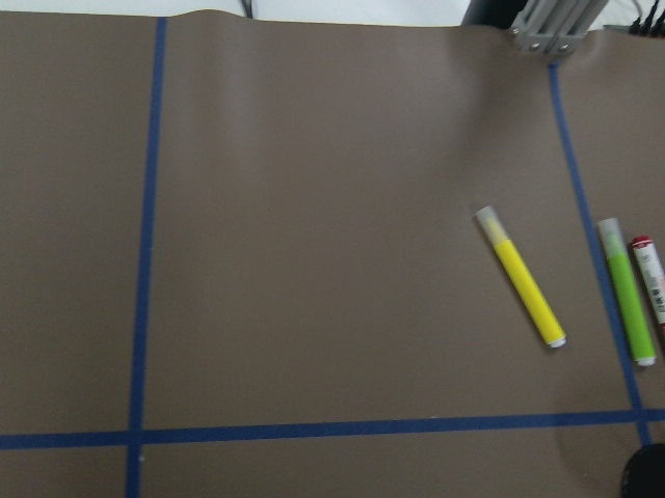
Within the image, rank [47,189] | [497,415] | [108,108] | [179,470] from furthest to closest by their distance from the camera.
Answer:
[108,108] → [47,189] → [497,415] → [179,470]

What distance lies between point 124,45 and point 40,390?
32.4 cm

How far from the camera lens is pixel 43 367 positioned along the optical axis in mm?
365

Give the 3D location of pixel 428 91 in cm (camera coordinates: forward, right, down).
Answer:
(48.1, 9.6, -15.9)

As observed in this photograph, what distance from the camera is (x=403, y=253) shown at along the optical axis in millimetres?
421

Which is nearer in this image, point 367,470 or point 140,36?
point 367,470

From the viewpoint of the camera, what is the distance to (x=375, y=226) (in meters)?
0.43

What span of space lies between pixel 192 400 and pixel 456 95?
14.71 inches

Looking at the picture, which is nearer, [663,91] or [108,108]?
[108,108]

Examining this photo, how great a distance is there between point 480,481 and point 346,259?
20.2 cm

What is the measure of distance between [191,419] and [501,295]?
10.73 inches

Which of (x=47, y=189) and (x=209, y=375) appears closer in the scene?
(x=209, y=375)

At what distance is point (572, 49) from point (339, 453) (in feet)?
1.52

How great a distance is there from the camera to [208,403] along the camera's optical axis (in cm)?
36.7

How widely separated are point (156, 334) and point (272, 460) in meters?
0.13

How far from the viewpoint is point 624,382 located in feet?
1.32

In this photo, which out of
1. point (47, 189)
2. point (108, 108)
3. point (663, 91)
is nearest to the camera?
point (47, 189)

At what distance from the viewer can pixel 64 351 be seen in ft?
1.21

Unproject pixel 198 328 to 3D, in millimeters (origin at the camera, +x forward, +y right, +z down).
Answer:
(385, -106, 62)

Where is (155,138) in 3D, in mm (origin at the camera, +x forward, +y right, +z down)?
(437, -160, -102)

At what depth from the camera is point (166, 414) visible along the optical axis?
36.2 cm

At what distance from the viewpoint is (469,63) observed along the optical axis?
49.8 cm

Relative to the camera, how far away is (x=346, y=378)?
38.2 centimetres
